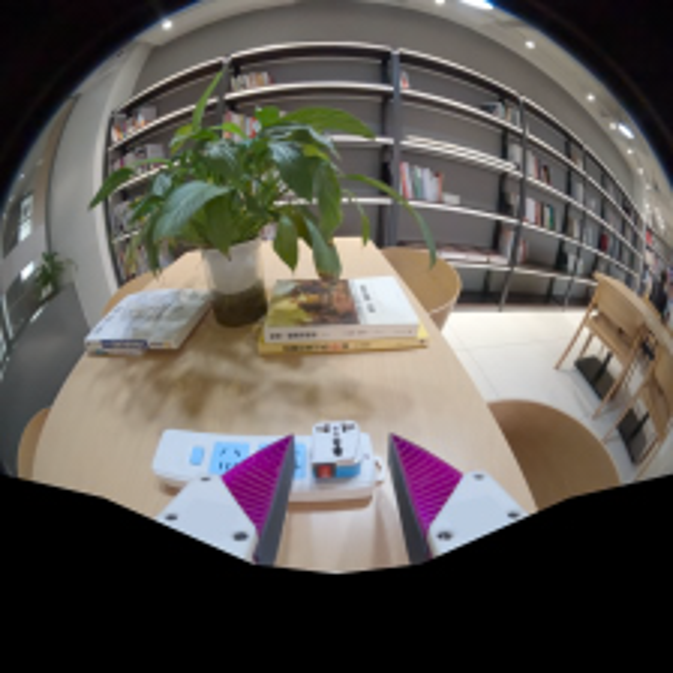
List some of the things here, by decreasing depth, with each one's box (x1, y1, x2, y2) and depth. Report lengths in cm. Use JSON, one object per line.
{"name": "wooden chair", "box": [382, 246, 463, 330], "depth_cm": 73.4}
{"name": "wooden chair", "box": [102, 270, 153, 315], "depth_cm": 66.6}
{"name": "wooden table", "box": [33, 240, 535, 571], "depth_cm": 61.5}
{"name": "white paperback book", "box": [84, 288, 210, 355], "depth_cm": 37.7}
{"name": "white paperback book", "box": [264, 276, 418, 343], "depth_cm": 36.1}
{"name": "yellow book", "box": [258, 324, 430, 355], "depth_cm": 34.8}
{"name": "white power strip", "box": [153, 430, 385, 502], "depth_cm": 18.3}

